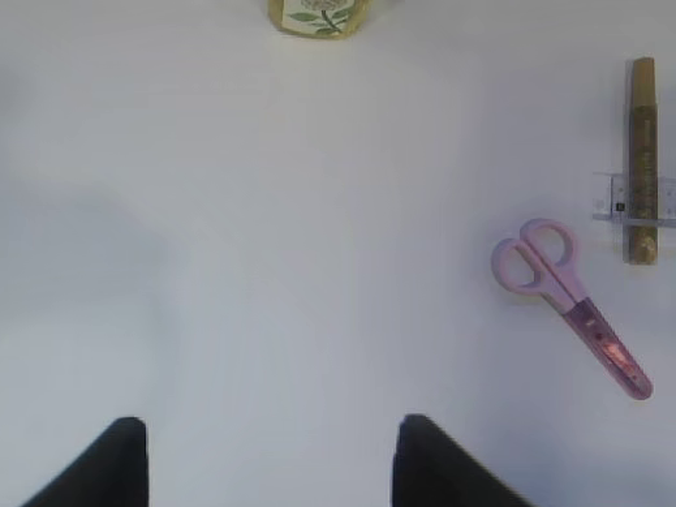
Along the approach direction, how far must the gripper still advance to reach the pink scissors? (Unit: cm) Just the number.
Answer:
26.9
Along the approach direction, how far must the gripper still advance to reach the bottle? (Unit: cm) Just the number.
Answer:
31.1
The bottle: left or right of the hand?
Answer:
right
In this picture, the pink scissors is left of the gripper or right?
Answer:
right
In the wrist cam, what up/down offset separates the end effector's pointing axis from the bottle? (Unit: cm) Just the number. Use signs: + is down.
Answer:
-8.7
